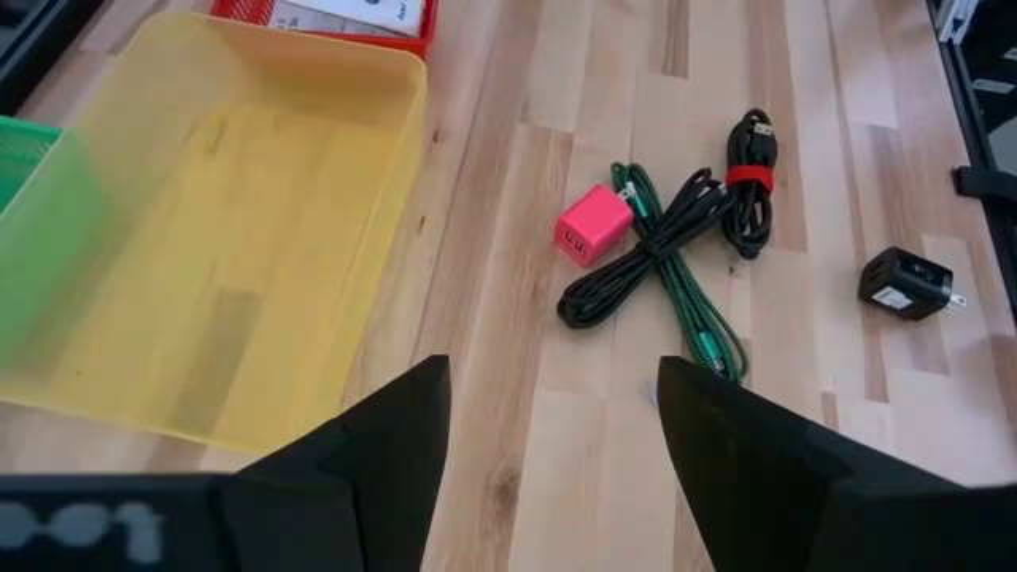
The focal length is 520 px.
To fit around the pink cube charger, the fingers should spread 37 millimeters.
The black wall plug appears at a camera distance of 325 millimeters.
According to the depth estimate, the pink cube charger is 326 millimeters from the camera.
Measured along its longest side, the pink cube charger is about 66 millimeters.
